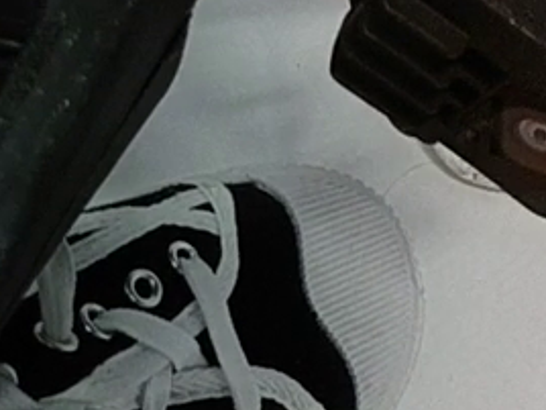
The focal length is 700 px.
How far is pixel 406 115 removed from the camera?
0.359 ft

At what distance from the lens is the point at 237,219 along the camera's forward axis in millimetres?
178

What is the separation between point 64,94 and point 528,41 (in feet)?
0.186

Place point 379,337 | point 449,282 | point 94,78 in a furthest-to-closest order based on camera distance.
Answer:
point 449,282, point 379,337, point 94,78

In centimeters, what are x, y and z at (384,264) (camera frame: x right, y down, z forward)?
(3.2, 1.6, 19.8)

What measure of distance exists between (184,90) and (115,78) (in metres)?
0.172

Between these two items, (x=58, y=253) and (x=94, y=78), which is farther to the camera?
(x=58, y=253)

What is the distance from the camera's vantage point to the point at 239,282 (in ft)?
0.557

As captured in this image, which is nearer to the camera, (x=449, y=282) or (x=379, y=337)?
(x=379, y=337)

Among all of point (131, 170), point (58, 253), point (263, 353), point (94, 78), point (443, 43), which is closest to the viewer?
point (94, 78)

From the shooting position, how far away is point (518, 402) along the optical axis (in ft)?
0.849

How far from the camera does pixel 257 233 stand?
0.588ft

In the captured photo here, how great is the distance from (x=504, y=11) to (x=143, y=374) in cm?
9.2

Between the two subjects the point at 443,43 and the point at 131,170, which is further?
the point at 131,170

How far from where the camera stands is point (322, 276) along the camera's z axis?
0.614ft

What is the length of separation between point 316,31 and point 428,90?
18.6 cm

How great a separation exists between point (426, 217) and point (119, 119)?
20.9 cm

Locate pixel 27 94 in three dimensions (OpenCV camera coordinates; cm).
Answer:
(-2.4, -1.1, 6.6)

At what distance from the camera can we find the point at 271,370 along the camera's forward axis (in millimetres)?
165

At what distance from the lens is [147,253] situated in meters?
0.151

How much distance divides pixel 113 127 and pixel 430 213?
0.212 m

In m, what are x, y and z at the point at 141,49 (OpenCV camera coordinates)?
(-0.013, -0.016, 0.069)

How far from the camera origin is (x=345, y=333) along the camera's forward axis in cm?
18.4
